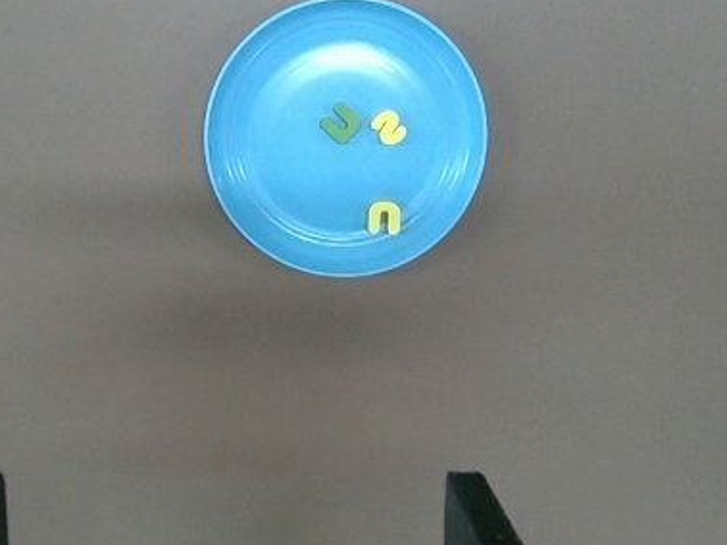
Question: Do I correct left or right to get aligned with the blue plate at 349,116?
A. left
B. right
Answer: B.

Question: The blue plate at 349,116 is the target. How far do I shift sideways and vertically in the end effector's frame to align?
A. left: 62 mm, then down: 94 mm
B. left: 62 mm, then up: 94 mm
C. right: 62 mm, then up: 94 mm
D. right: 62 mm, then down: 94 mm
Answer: C.

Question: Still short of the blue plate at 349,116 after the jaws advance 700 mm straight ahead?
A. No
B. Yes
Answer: A.

